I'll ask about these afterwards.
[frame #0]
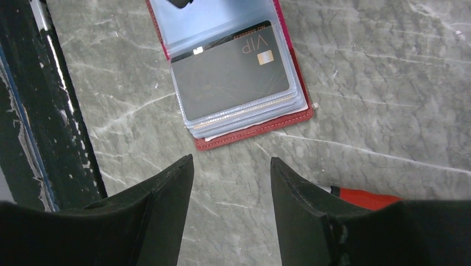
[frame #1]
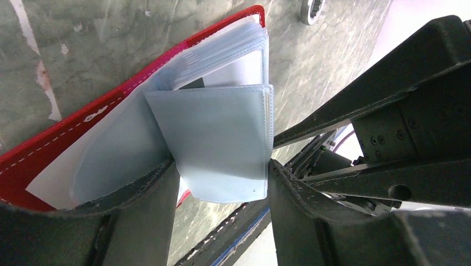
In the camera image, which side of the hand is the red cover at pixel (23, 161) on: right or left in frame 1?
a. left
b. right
a

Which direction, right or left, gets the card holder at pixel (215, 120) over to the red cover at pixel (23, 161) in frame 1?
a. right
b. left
b

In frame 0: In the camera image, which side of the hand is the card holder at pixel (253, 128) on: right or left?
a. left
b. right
b

